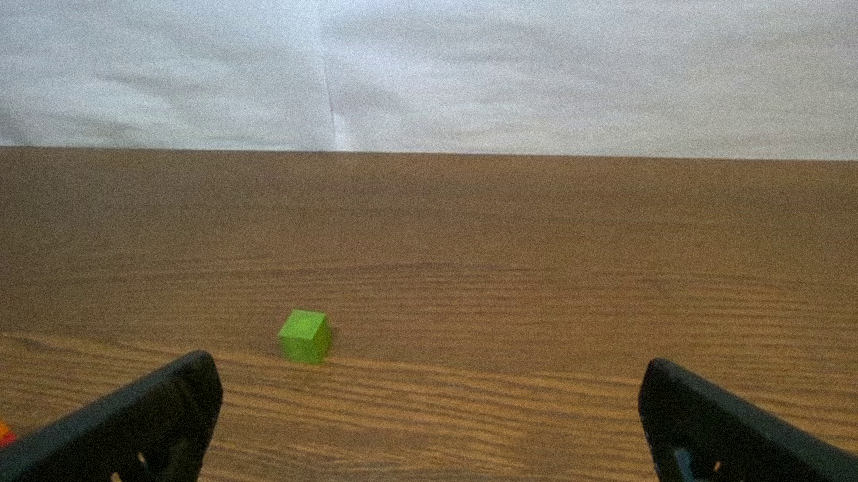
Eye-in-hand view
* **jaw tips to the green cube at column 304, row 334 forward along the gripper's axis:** 17.2 centimetres
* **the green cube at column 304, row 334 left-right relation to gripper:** Left
